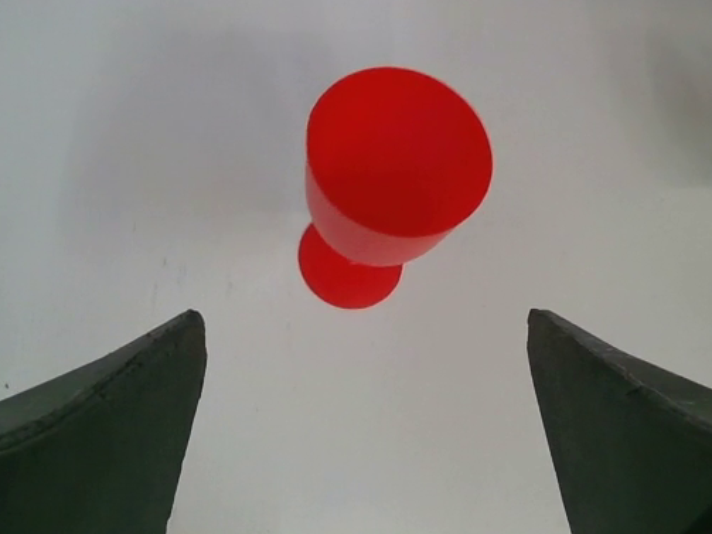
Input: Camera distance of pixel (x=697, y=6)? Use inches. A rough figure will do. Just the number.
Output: 20
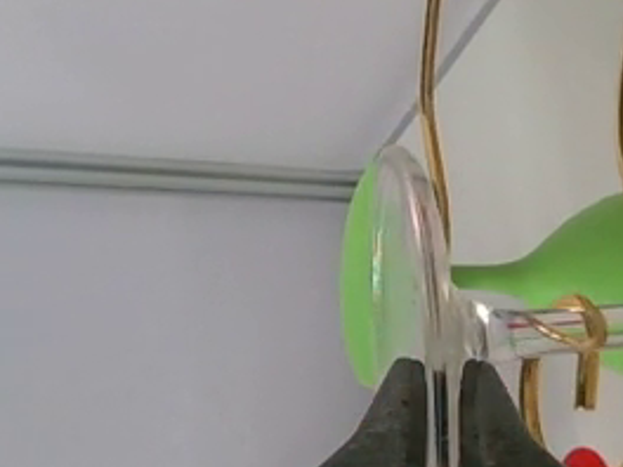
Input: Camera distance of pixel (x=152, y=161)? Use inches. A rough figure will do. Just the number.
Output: 41
